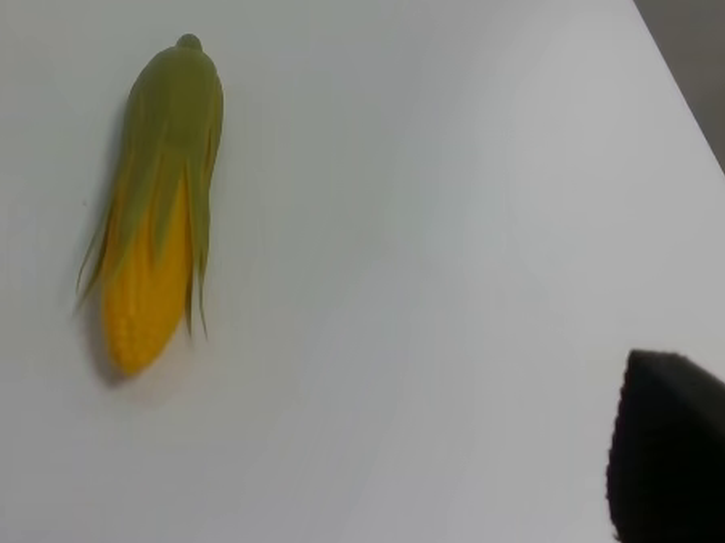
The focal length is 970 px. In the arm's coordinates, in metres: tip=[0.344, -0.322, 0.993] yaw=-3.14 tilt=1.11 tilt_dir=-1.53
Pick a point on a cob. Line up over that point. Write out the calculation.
Cob: at (161, 204)
Spot straight below the gripper: below the picture
Offset right in the picture ~ -0.073 m
Offset up in the picture ~ 0.221 m
Picture right, in the arm's axes = (cos(yaw), sin(yaw)) = (cos(-3.14), sin(-3.14)) = (-1.000, -0.002)
Picture up, in the arm's axes = (-sin(yaw), cos(yaw)) = (0.002, -1.000)
Move = offset right * picture right + offset up * picture up = -0.073 * (-1.000, -0.002) + 0.221 * (0.002, -1.000) = (0.073, -0.221) m
New position = tip + move = (0.344, -0.322) + (0.073, -0.221) = (0.417, -0.543) m
Length of the move = sqrt(0.073**2 + (-0.221)**2) = 0.233 m
Lined up to begin with (within 0.02 m)? 0.233 >= 0.02, so no
